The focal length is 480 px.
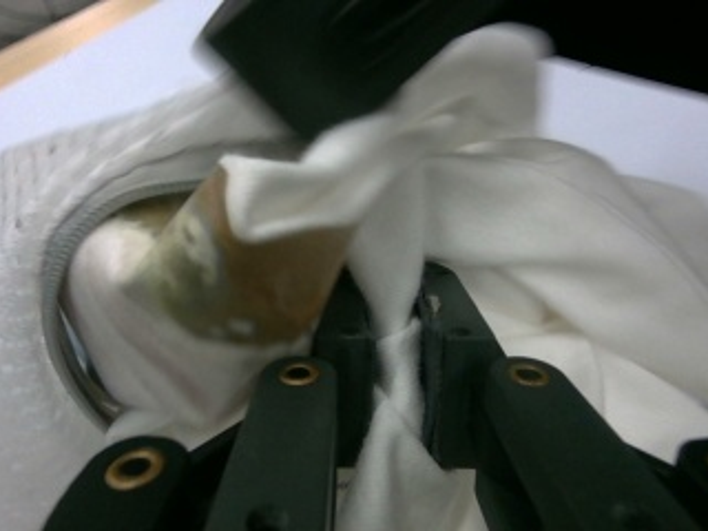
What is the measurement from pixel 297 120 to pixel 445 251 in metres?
0.043

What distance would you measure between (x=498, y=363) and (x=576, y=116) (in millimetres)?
313

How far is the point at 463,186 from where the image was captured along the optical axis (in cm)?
10.1

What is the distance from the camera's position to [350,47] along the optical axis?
0.242 ft

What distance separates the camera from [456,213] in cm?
10.2

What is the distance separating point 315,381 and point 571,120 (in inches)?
12.67

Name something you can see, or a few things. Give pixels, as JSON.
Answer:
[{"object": "white cloth", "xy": [565, 253]}]

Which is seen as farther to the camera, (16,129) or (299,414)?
(16,129)

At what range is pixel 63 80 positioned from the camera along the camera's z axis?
0.363 meters

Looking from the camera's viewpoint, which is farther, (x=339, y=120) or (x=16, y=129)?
(x=16, y=129)

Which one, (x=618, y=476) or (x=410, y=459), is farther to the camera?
(x=410, y=459)

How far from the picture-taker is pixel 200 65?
14.68 inches

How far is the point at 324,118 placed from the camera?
79 mm

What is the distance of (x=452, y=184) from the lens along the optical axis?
0.100 metres

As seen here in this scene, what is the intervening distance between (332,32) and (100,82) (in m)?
0.360

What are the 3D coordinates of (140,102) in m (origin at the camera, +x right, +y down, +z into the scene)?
(-0.155, -0.118, 0.344)

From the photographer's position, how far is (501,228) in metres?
0.105

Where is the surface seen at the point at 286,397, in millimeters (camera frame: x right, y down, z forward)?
(-9, 18, 65)
